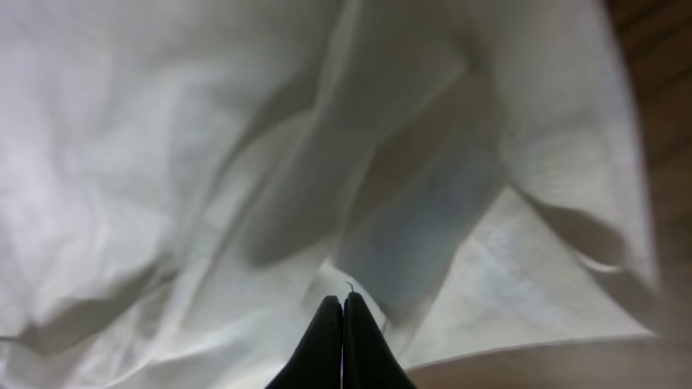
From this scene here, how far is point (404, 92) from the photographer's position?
10.2 centimetres

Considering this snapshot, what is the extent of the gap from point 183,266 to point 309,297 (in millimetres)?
57

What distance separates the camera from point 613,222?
99 mm

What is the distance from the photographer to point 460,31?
9.0 cm

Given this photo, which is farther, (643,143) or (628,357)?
(628,357)

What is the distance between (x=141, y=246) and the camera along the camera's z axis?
0.500 ft

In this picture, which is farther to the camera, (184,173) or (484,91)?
(184,173)

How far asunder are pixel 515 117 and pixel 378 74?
0.040 m

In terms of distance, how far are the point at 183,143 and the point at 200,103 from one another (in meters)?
0.018

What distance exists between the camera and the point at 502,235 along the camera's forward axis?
112 millimetres

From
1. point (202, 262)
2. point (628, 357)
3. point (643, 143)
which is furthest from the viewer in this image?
point (202, 262)

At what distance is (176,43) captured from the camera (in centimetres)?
11.2

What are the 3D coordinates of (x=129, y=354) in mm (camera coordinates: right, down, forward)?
(-110, 83, 179)

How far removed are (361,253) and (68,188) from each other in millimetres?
130

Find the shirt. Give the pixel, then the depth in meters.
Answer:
(216, 162), 0.128 meters

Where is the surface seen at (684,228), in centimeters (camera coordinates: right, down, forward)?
(9.3, 1.0, 9.5)

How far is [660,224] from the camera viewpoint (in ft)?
0.315

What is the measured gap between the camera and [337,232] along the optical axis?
0.130 meters
